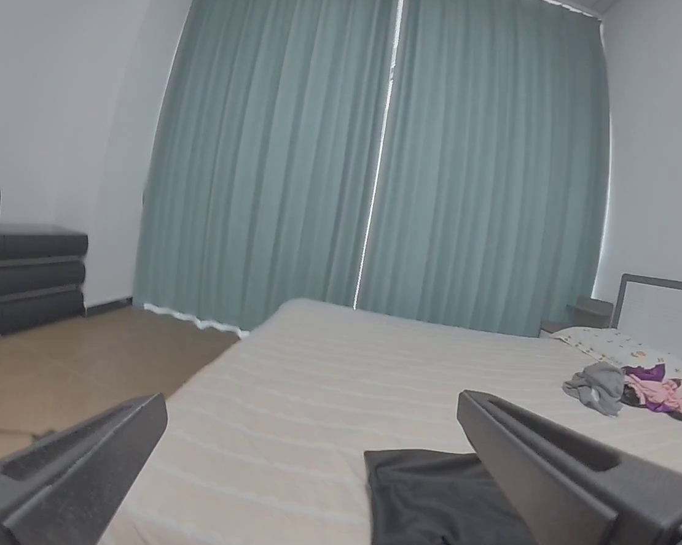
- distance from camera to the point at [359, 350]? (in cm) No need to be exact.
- Estimated at 109 cm.
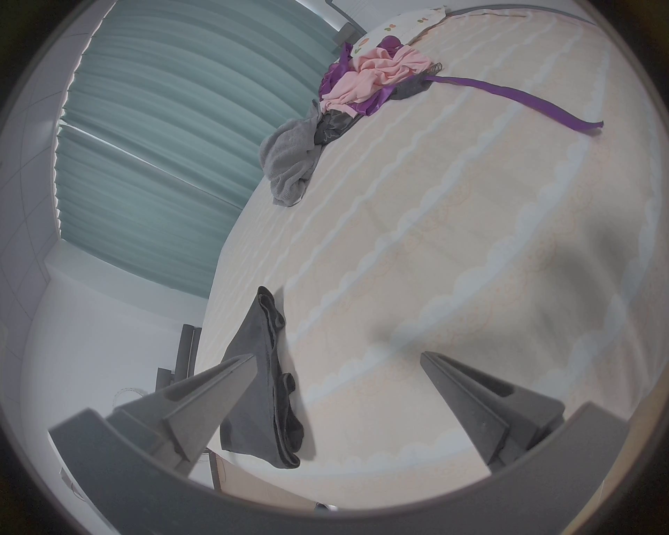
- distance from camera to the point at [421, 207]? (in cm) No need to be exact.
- Estimated at 14 cm.
